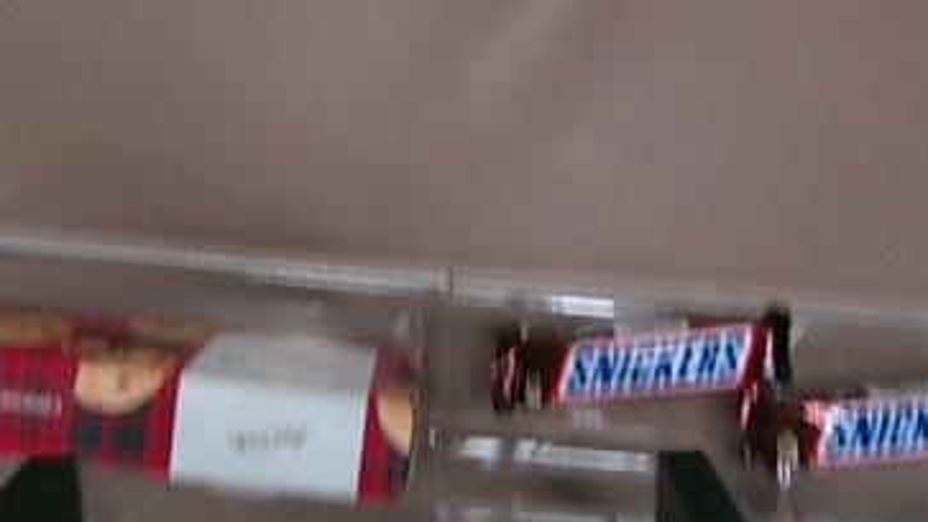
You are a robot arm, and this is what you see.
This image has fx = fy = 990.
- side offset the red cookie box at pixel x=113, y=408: 0.118 m left
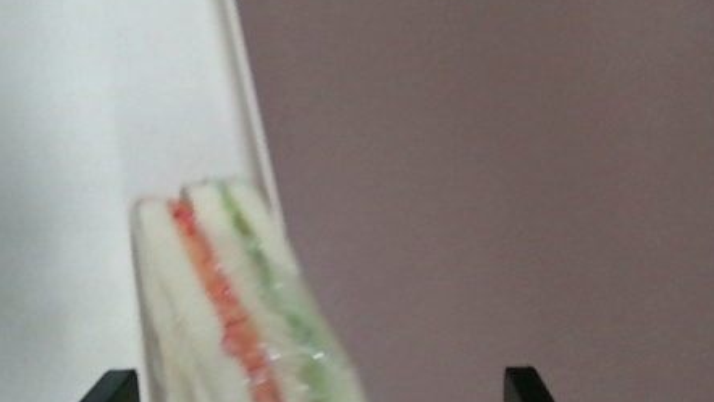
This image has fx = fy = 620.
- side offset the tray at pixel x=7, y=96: 0.129 m left
